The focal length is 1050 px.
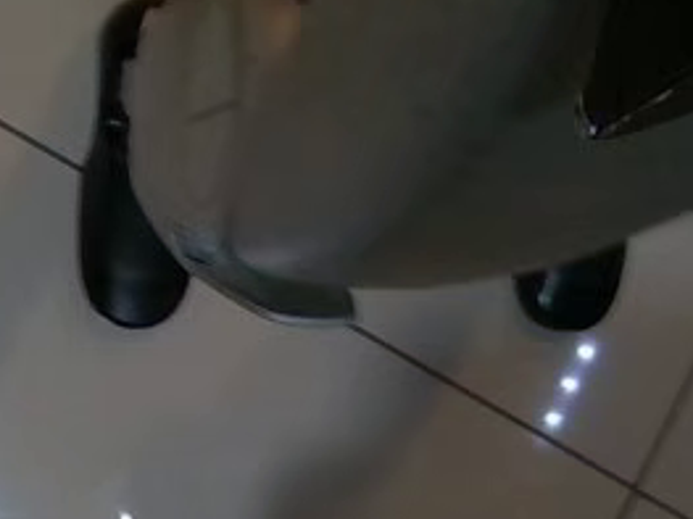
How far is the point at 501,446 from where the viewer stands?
652 mm

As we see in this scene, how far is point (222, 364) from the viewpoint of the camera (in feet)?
1.966

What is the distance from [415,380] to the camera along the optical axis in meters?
0.636

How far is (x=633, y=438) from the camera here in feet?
2.231

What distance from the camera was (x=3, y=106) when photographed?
566 millimetres

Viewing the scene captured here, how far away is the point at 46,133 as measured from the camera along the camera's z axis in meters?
0.573

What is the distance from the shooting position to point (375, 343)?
0.629 meters

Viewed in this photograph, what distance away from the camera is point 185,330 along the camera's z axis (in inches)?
23.35

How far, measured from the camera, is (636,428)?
0.681 metres
